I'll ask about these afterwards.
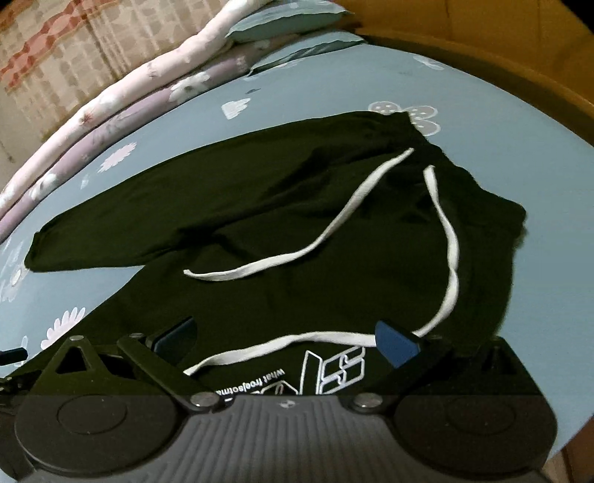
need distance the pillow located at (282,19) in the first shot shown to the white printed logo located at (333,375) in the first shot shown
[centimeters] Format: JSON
{"answer_cm": 99.7}
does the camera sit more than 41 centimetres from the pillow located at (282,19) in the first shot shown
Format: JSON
{"answer": true}
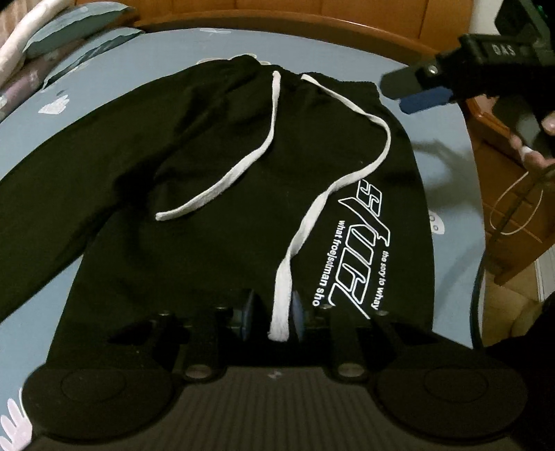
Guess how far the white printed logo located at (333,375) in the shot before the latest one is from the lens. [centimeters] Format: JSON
{"answer_cm": 17.7}
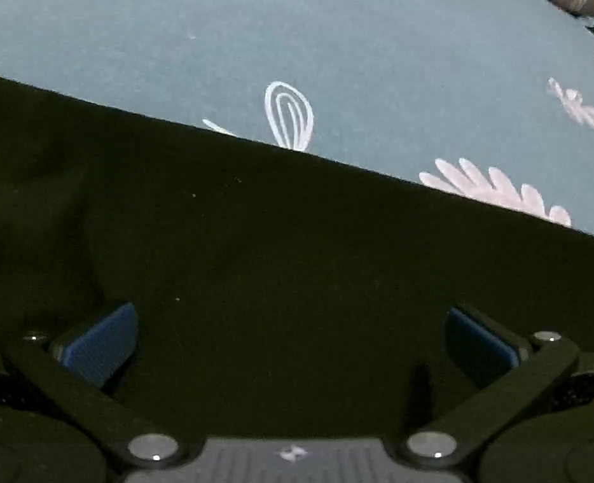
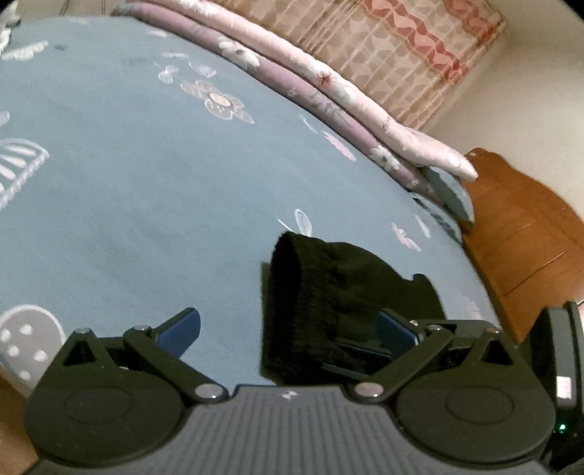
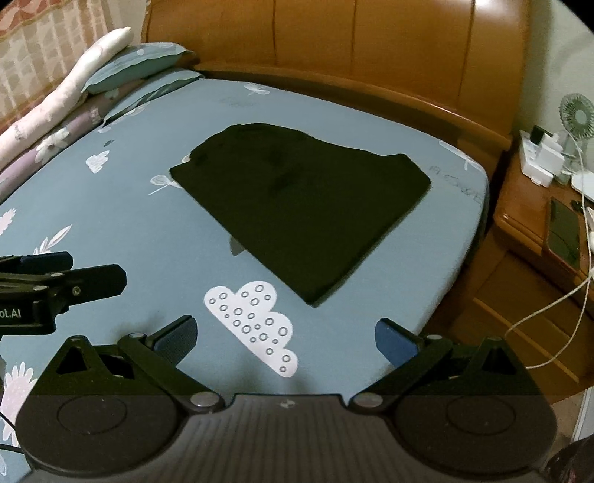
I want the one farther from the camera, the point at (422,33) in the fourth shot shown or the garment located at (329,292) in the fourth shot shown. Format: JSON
{"answer": "point at (422,33) in the fourth shot shown"}
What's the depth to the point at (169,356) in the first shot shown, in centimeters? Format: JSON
{"answer_cm": 9.7}
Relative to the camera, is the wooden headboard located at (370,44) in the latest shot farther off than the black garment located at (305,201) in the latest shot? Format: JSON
{"answer": true}
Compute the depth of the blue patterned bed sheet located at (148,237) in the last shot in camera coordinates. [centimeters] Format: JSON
{"answer_cm": 36.4}
